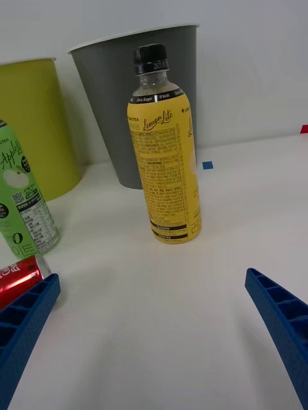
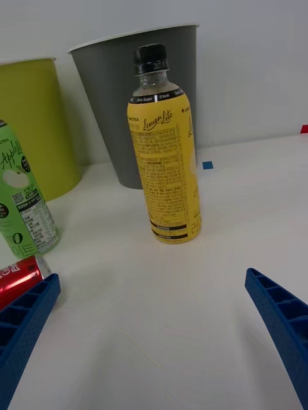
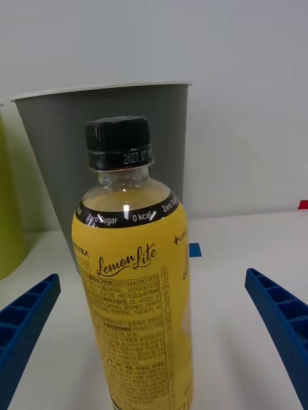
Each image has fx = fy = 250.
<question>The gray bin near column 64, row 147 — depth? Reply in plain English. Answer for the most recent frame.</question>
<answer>Looking through the camera, the gray bin near column 64, row 147 is about 235 millimeters away.</answer>
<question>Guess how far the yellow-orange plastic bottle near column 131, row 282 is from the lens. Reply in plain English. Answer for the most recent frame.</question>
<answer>Looking through the camera, the yellow-orange plastic bottle near column 131, row 282 is about 116 millimeters away.</answer>
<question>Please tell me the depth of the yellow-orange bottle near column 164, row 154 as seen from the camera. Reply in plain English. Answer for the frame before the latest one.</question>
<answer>The depth of the yellow-orange bottle near column 164, row 154 is 242 millimeters.</answer>
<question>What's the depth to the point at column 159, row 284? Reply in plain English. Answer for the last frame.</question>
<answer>The point at column 159, row 284 lies at roughly 120 millimeters from the camera.</answer>
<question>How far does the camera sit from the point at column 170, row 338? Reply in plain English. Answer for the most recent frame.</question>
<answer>By my estimate, the point at column 170, row 338 is 137 millimeters from the camera.</answer>
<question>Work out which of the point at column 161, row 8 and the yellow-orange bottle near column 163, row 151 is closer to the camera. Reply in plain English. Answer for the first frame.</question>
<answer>Weighing the point at column 161, row 8 against the yellow-orange bottle near column 163, row 151 for camera distance, the nearer is the yellow-orange bottle near column 163, row 151.</answer>
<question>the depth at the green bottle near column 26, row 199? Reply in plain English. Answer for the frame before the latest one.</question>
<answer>The green bottle near column 26, row 199 appears at a camera distance of 291 millimeters.</answer>
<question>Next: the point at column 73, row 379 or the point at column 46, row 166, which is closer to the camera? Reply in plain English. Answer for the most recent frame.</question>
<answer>Comparing the point at column 73, row 379 and the point at column 46, row 166, the smaller distance from the camera belongs to the point at column 73, row 379.</answer>
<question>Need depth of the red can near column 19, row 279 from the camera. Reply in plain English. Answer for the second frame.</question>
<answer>In camera coordinates, the red can near column 19, row 279 has a depth of 225 millimeters.</answer>
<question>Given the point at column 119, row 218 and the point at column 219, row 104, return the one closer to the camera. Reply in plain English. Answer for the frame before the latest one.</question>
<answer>Of the point at column 119, row 218 and the point at column 219, row 104, the lower depth value goes to the point at column 119, row 218.</answer>
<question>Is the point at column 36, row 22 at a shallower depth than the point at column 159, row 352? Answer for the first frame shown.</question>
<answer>No</answer>
